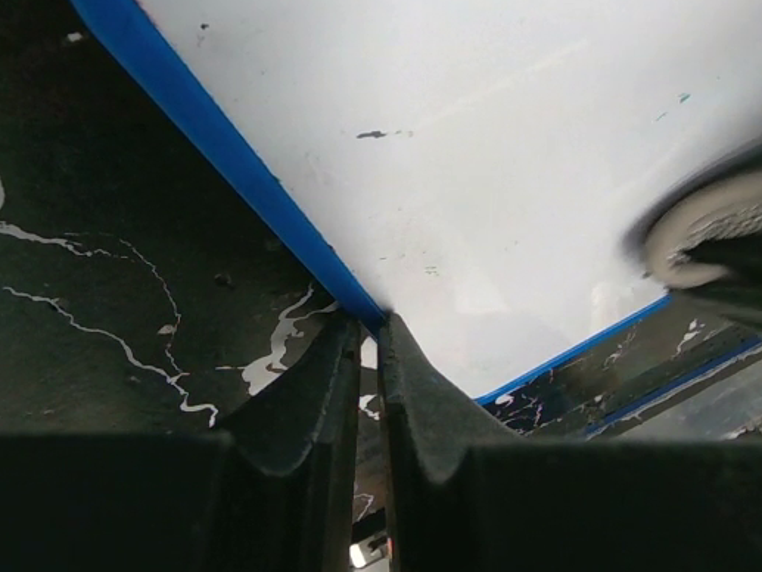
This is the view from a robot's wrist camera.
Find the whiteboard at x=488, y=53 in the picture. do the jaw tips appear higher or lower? In the picture, the jaw tips appear lower than the whiteboard at x=488, y=53.
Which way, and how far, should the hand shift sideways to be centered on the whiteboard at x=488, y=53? Best guess: 0.8 inches right.
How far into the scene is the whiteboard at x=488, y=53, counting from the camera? About 3.9 inches.
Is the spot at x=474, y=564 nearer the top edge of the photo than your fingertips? No.
